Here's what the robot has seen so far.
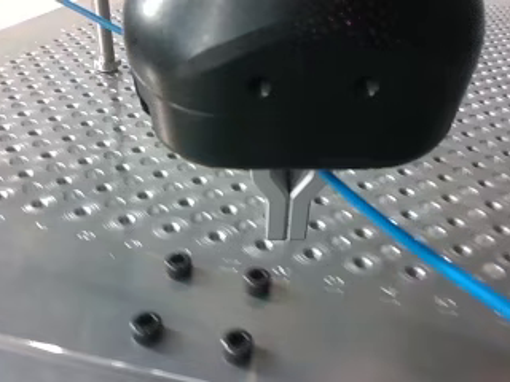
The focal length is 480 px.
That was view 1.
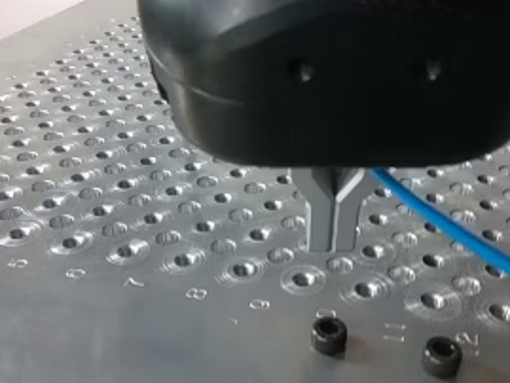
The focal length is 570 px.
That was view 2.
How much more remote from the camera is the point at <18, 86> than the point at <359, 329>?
Depth-wise, the point at <18, 86> exceeds the point at <359, 329> by 16.3 cm.
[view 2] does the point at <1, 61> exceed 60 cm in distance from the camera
No.
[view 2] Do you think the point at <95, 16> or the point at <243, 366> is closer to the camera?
Looking at the point at <95, 16> and the point at <243, 366>, what sits nearer the lens is the point at <243, 366>.
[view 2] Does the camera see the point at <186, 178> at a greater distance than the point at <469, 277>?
Yes.
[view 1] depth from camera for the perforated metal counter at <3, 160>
The perforated metal counter at <3, 160> appears at a camera distance of 24.2 cm.
